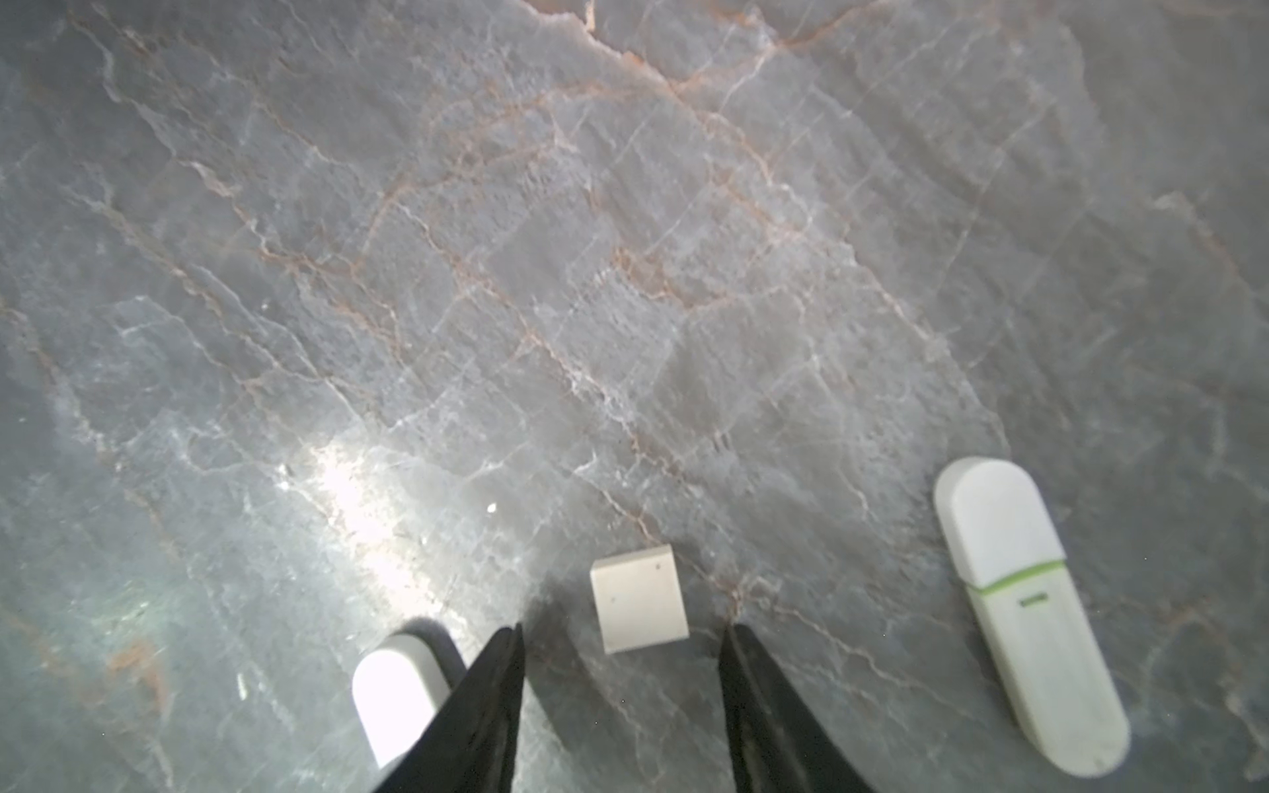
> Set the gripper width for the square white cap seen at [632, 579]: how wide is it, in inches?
0.7 in.
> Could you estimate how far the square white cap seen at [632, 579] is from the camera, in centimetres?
9.1 cm.
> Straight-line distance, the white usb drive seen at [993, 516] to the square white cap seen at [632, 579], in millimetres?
72 mm.
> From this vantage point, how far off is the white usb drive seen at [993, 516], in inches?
3.4 in.
